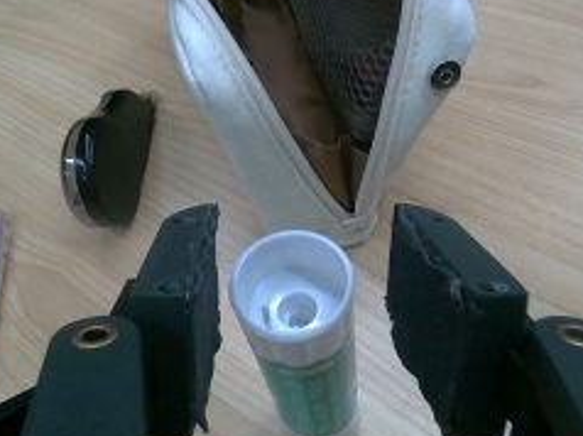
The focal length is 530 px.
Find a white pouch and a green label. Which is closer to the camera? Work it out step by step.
White pouch: pixel (322, 18), depth ≈ 22.4 cm
Green label: pixel (314, 390), depth ≈ 12.2 cm
Comparison: 12.2 < 22.4
Closer: green label
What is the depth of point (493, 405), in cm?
7.5
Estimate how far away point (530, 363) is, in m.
0.069
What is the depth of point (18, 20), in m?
0.377
